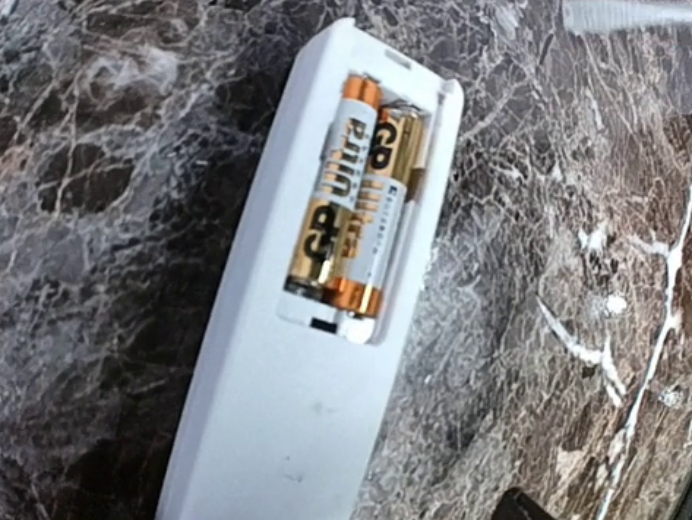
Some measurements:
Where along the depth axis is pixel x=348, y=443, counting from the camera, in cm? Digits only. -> 9.4
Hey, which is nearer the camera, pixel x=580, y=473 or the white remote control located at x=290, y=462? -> white remote control located at x=290, y=462
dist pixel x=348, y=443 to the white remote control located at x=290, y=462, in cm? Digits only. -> 1.2
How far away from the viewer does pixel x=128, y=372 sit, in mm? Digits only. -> 93
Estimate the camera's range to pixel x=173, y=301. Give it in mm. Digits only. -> 98
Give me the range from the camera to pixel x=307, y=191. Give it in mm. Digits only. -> 90
